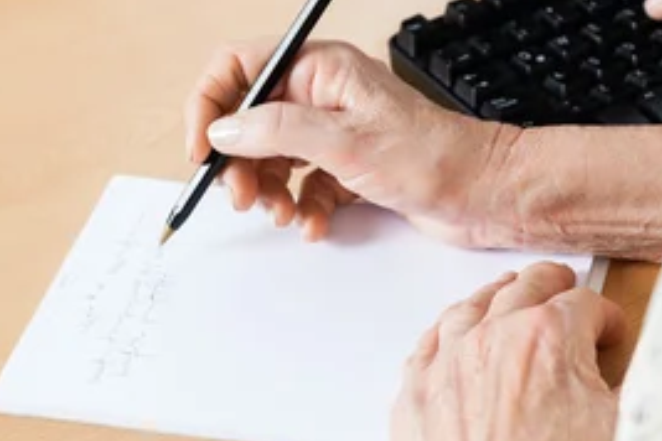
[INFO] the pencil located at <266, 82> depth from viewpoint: 4.3 ft
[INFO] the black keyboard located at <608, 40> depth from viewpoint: 4.5 ft
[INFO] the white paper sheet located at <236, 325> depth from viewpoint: 4.1 ft
